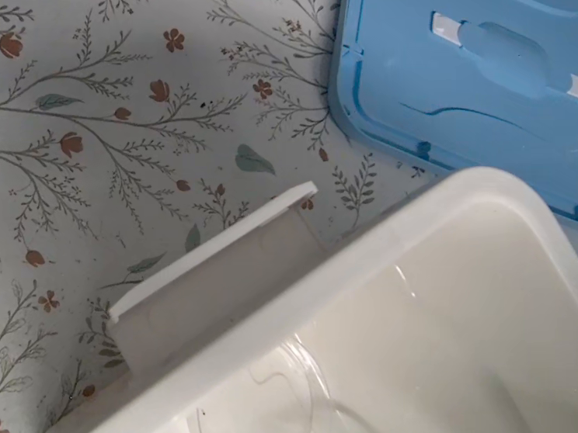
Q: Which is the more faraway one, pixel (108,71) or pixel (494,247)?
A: pixel (108,71)
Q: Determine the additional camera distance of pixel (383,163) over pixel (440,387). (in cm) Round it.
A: 14
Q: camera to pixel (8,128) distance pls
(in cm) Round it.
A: 30
